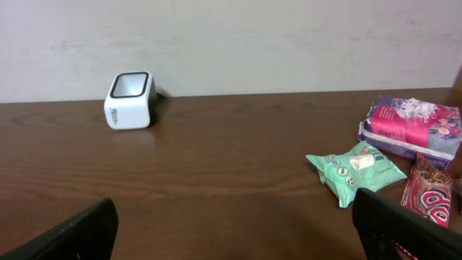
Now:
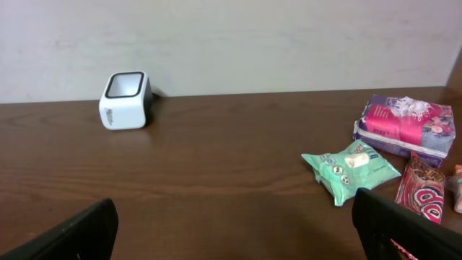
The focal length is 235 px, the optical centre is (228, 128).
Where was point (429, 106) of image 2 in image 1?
[435, 108]
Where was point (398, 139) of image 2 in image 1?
[404, 140]
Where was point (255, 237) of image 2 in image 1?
[259, 238]
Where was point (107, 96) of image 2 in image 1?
[112, 96]
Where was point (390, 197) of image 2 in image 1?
[396, 199]
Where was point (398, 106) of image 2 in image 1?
[404, 107]
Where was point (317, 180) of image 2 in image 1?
[322, 181]
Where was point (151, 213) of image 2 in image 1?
[156, 213]
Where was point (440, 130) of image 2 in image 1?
[447, 132]
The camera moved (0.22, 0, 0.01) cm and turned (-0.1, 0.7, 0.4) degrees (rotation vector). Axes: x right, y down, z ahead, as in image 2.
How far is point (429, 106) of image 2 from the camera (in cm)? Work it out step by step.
Match in image 1: (435, 108)
Lens distortion: small
Without the rotation = (435, 108) rotated by (0.1, -0.7, -0.4) degrees = (430, 106)
Parallax in x = 430 - 429 = 1 px, too small to triangulate
Depth: about 38.2 cm
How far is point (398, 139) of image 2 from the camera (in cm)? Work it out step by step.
Match in image 1: (404, 140)
Lens distortion: small
Without the rotation = (404, 140) rotated by (0.1, -0.7, -0.4) degrees = (400, 138)
Parallax in x = 400 - 398 = 2 px, too small to triangulate
Depth: about 35.7 cm
